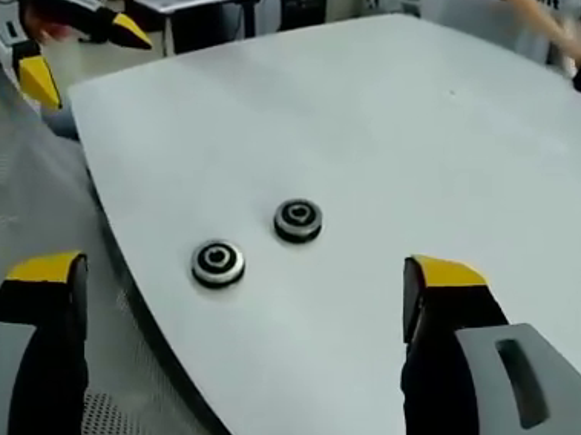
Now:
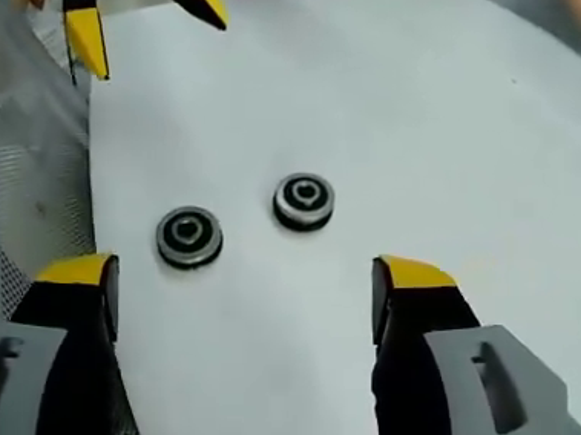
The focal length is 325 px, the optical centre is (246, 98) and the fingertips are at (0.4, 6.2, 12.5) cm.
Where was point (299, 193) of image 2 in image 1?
[294, 214]
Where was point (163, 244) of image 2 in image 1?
[198, 269]
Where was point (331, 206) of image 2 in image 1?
[320, 220]
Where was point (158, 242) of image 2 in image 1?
[193, 268]
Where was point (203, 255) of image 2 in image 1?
[232, 274]
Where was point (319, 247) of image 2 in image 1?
[318, 255]
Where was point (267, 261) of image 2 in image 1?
[281, 272]
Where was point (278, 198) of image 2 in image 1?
[278, 220]
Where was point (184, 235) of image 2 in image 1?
[215, 261]
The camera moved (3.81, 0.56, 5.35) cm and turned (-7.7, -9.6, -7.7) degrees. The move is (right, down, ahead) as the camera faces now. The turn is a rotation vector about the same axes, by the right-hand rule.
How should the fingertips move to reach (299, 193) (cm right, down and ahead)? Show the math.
Same point in image 1: (294, 214)
Lens distortion: small
With the camera's turn undone = (294, 214) rotated by (7.7, 9.6, 7.7) degrees = (335, 179)
Parallax in x = 335 - 299 = 36 px
Pixels from centre = 335 - 246 = 89 px
Depth = (focal length * move right - pixels from centre * move ahead) / parallax = (325 * 3.81 - 89 * 5.35) / 36 = (1238.25 - 476.15) / 36 = 762.1 / 36 = 21.2 cm
Right of the camera ~ 3.6 cm
Down from the camera ~ 6.5 cm
Offset = (right, down, depth) - fingertips = (3.6, 6.5, 21.2) - (0.4, 6.2, 12.5) = (3.2, 0.3, 8.7) cm
Between the fingers? no
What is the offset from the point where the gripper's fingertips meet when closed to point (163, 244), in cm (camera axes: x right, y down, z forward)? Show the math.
Same point in image 1: (198, 269)
Lens distortion: large, but it has little effect on this depth
With the camera's turn undone = (198, 269) rotated by (7.7, 9.6, 7.7) degrees = (236, 211)
Parallax in x = 236 - 163 = 73 px
Pixels from centre = 236 - 246 = -10 px
Depth = (focal length * move right - pixels from centre * move ahead) / parallax = (325 * 3.81 - (-10) * 5.35) / 73 = (1238.25 - (-53.5)) / 73 = 1291.75 / 73 = 17.7 cm
Right of the camera ~ -5.0 cm
Down from the camera ~ 8.8 cm
Offset = (right, down, depth) - fingertips = (-5.0, 8.8, 17.7) - (0.4, 6.2, 12.5) = (-5.4, 2.6, 5.2) cm
Between the fingers? no
